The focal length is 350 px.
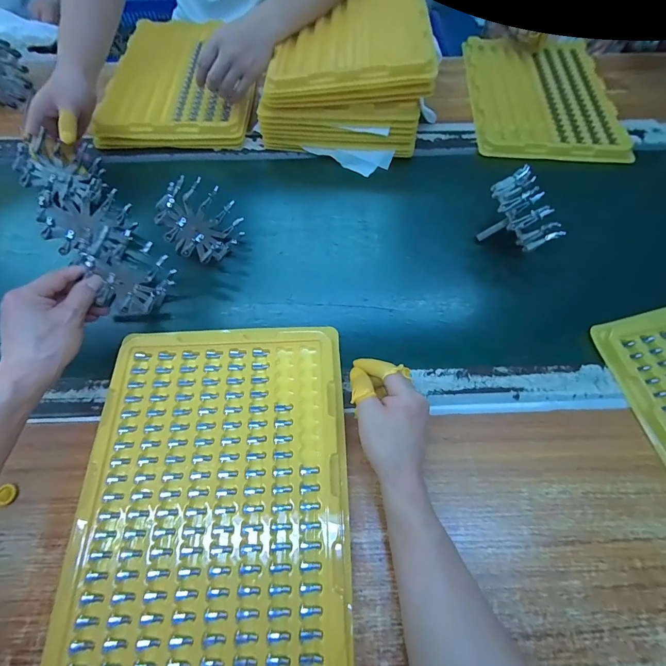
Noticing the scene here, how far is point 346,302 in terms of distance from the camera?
49.6 cm

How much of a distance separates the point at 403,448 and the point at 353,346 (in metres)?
0.163

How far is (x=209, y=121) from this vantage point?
0.622m

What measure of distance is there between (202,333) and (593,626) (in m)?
0.493

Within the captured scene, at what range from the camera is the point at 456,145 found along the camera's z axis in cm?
64.5

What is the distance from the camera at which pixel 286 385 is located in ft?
1.328

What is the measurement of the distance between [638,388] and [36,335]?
0.657 meters

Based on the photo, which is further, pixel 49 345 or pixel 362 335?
pixel 362 335

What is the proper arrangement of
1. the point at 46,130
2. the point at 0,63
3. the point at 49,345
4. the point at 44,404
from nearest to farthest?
the point at 49,345 < the point at 44,404 < the point at 46,130 < the point at 0,63

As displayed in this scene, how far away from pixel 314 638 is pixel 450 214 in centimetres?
56.0

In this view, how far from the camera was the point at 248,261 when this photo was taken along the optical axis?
527 millimetres

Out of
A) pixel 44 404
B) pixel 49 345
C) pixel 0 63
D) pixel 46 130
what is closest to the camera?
pixel 49 345

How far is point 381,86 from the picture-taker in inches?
21.27

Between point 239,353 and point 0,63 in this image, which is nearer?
point 239,353

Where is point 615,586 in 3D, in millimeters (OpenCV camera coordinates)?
(275, 247, 345)

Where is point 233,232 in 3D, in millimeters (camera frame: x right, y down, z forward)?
(-147, -149, 524)

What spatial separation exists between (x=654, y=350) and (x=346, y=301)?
1.302 ft

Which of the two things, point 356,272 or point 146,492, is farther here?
point 356,272

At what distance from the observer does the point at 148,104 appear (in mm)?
653

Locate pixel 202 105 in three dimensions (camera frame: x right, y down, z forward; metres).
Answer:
(-0.237, -0.414, 0.642)

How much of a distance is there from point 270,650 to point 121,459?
0.743ft

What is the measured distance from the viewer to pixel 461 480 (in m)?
0.386

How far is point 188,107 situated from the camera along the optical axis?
2.105 ft
